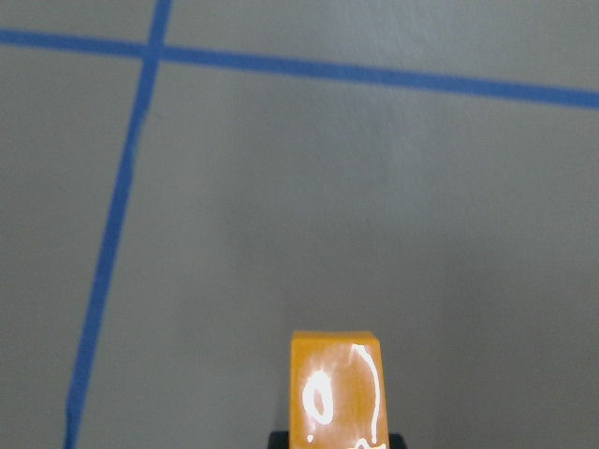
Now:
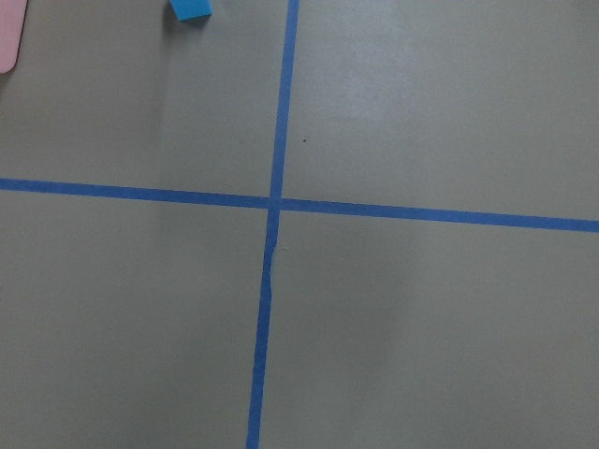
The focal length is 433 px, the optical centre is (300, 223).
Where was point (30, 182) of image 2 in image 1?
out of view
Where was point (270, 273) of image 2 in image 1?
[134, 148]
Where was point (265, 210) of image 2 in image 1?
[139, 61]
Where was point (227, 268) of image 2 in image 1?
[75, 139]
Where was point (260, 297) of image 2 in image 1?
[115, 182]
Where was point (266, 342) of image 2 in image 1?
[115, 247]
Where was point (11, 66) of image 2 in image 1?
out of view
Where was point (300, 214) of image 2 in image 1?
[188, 68]
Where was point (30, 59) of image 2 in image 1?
out of view
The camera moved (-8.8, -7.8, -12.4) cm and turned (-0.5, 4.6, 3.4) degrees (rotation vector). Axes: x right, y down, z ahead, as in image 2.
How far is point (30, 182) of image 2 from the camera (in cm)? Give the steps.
In image 1: out of view, so can't triangulate
Depth by eye ≈ 36.6 cm
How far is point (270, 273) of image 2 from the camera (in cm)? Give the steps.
In image 1: (134, 148)
Lens distortion: small
Without the rotation = (134, 148) rotated by (0.5, -4.6, -3.4) degrees = (88, 153)
Parallax in x = 88 − 270 = -182 px
Pixels from centre = 88 − 300 = -212 px
Depth = (focal length × move right − pixels from centre × move ahead) ÷ parallax = (433 × (-8.8) − (-212) × (-12.4)) ÷ (-182) = (-3810.4 − 2628.8) ÷ (-182) = -6439.2 ÷ (-182) = 35.4 cm
